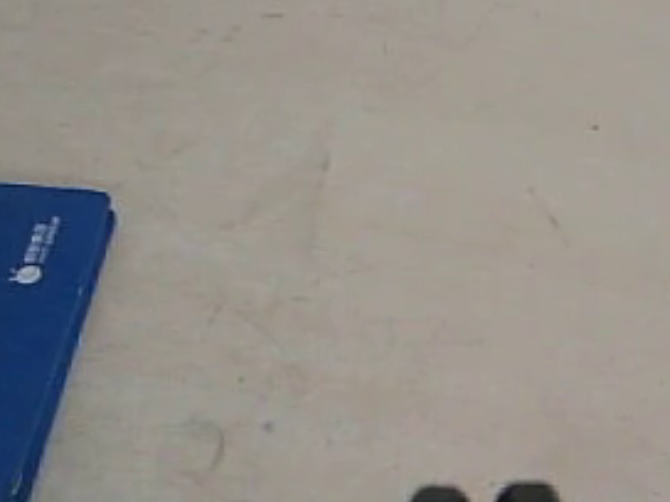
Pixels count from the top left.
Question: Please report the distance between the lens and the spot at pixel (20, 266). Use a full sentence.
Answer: The range from the camera to the spot at pixel (20, 266) is 51.3 centimetres.

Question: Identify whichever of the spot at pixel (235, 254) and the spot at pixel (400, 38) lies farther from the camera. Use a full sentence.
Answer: Of the pair the spot at pixel (235, 254) and the spot at pixel (400, 38), the one farther out is the spot at pixel (400, 38).

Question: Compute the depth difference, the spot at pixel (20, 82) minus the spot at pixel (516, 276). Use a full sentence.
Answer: Along the optical axis, the spot at pixel (20, 82) is offset behind the spot at pixel (516, 276) by 8.1 centimetres.

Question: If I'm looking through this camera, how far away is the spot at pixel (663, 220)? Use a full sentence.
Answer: The estimated depth of the spot at pixel (663, 220) from the camera is 54.3 centimetres.

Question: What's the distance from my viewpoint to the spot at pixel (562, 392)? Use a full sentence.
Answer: The camera is separated from the spot at pixel (562, 392) by 48.6 centimetres.

